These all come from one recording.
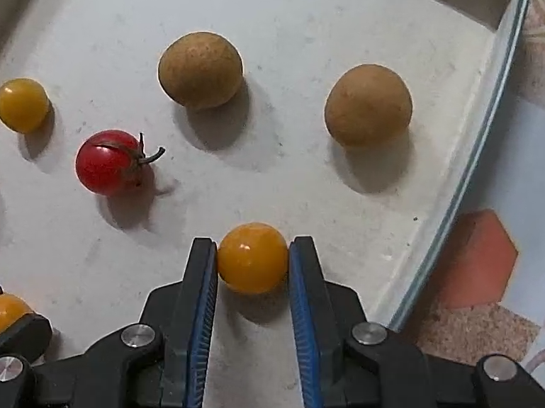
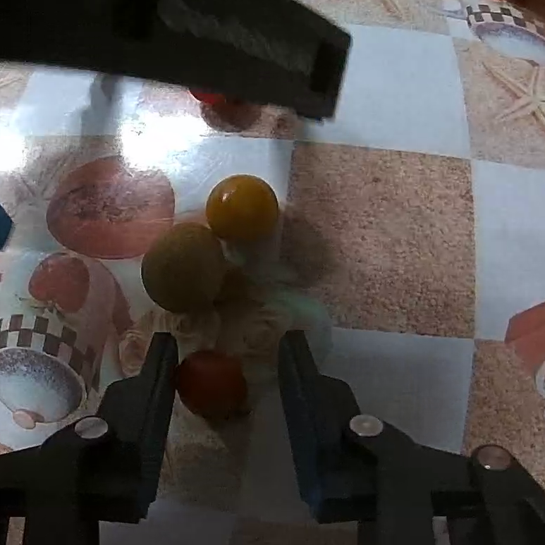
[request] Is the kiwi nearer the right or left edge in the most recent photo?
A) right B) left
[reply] B
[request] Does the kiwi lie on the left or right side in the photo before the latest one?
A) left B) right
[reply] B
